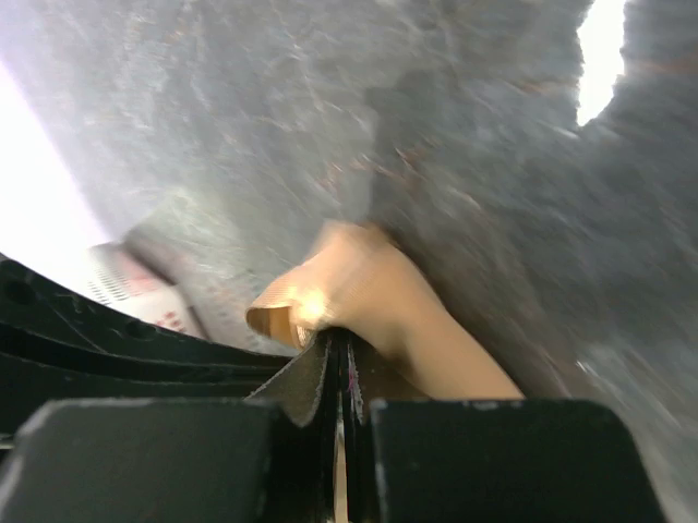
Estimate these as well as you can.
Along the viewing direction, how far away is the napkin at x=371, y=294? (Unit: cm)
11.5

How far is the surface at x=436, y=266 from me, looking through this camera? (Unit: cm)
11.3

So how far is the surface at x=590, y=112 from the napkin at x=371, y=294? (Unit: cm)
6.7

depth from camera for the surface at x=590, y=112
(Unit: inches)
2.6

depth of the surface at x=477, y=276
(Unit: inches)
4.1

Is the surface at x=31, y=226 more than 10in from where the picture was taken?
Yes.

